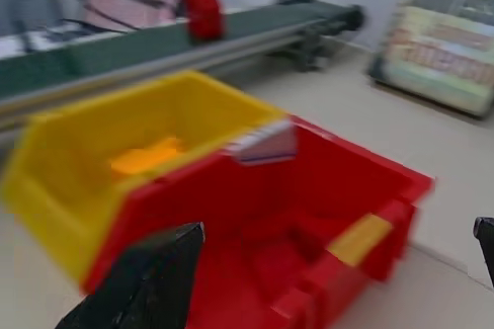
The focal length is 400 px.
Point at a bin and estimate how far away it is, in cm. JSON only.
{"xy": [84, 154], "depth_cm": 29.7}
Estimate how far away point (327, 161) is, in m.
0.286
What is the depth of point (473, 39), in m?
0.488
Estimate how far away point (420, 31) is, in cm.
51.9
